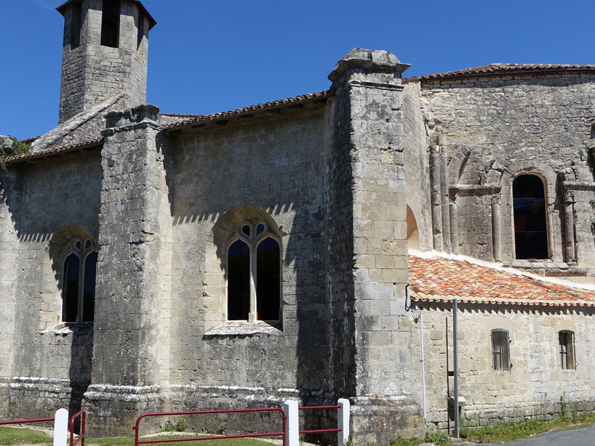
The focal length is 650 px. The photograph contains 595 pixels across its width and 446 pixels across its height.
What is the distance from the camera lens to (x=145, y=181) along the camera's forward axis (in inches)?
530

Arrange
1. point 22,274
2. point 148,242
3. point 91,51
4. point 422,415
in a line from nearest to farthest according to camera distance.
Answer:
1. point 422,415
2. point 148,242
3. point 22,274
4. point 91,51

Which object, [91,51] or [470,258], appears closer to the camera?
[470,258]

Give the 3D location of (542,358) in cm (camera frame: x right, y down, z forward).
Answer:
(493, 274, 1346)

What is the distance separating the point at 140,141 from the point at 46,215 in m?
4.14

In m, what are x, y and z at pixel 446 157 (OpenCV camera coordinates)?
(4.00, -1.76, 17.90)

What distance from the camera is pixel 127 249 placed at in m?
13.4

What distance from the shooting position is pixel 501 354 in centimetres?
1292

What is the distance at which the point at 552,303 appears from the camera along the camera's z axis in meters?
13.6

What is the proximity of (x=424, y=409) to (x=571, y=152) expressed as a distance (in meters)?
9.72

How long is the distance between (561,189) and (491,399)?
7602mm

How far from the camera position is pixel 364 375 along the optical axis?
35.6 feet

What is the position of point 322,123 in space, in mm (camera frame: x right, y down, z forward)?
(482, -1953, 12798)

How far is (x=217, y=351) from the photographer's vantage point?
1314 centimetres

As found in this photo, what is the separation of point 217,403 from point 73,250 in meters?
5.88

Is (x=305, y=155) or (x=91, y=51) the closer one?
(x=305, y=155)

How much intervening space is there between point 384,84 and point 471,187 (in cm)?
682

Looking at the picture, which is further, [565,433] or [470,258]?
[470,258]

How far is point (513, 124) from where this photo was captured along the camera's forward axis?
59.3ft

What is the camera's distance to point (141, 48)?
2221 cm

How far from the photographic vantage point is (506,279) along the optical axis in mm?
14782

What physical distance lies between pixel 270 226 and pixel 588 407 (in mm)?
7674

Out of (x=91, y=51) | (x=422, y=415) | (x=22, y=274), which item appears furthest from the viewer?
(x=91, y=51)
